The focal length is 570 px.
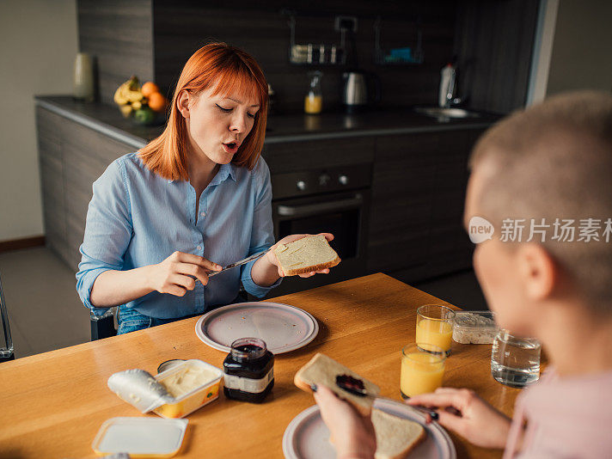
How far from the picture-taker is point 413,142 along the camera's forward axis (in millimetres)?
3162

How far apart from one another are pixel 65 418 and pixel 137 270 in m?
0.46

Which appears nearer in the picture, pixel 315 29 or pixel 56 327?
pixel 56 327

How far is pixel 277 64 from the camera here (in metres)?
3.28

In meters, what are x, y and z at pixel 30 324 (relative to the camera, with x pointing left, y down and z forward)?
(1.34, 0.46, 2.81)

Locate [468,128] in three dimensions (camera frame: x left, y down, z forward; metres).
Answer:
(-0.96, -0.60, 3.37)

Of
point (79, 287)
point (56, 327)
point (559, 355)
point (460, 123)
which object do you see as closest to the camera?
point (559, 355)

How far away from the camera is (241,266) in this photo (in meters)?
1.70

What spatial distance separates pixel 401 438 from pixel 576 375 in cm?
36

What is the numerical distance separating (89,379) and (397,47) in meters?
3.27

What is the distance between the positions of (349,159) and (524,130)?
2.33 meters

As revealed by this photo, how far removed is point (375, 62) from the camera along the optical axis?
3.71 m

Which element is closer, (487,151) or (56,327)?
(487,151)

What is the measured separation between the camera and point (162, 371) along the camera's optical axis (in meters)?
1.06

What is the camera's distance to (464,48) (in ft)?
13.2

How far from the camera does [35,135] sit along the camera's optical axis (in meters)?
3.62

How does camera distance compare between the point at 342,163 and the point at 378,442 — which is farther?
the point at 342,163

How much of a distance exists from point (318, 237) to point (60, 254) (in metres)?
2.56

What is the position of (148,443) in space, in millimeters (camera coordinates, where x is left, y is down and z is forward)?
(246, 334, 896)

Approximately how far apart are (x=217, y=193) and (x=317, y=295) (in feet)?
1.39

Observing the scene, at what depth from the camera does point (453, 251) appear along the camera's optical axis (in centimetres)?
362

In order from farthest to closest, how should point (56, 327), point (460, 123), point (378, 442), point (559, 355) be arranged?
point (460, 123) > point (56, 327) > point (378, 442) > point (559, 355)

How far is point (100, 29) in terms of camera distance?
3299 millimetres
